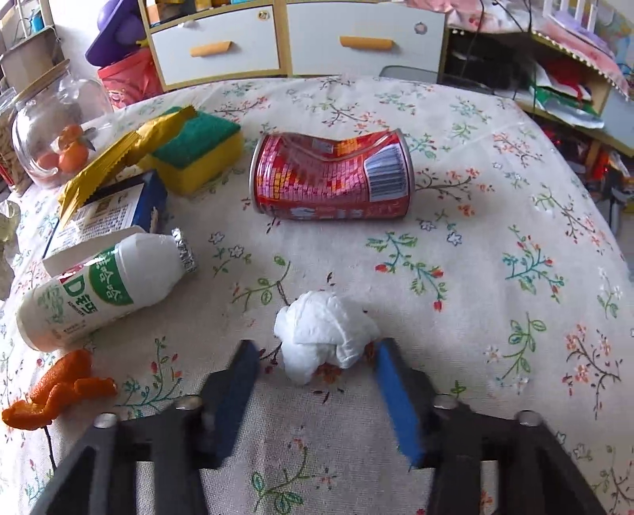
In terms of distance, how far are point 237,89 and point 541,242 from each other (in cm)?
34.5

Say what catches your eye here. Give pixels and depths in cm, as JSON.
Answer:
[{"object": "blue box", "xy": [115, 206], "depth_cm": 13.6}, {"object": "green-and-yellow sponge", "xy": [198, 151], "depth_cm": 16.1}, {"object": "small white tissue ball", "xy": [325, 337], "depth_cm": 9.9}, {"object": "white drink bottle", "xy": [99, 285], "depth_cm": 10.1}, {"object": "dented red can", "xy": [333, 178], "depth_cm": 12.8}]

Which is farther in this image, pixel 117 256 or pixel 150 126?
pixel 150 126

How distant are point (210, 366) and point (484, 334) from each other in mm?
126

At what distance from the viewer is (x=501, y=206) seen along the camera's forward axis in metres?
0.16

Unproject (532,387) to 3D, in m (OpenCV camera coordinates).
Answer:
(0.101, 0.057, 0.093)

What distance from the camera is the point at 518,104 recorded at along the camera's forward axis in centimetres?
53.5

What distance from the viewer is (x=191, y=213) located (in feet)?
0.55

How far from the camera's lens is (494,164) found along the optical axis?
182mm

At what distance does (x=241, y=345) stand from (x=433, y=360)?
80 mm

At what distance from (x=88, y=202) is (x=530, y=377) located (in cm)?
27.8

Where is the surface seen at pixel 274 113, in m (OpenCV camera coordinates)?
(-0.040, -0.144, 0.237)

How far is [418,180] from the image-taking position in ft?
0.56

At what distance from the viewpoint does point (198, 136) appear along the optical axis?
0.554 feet

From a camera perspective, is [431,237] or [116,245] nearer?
[116,245]

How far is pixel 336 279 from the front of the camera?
13.5 centimetres

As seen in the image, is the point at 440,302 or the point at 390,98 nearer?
the point at 440,302

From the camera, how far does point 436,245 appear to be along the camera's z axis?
0.467 ft
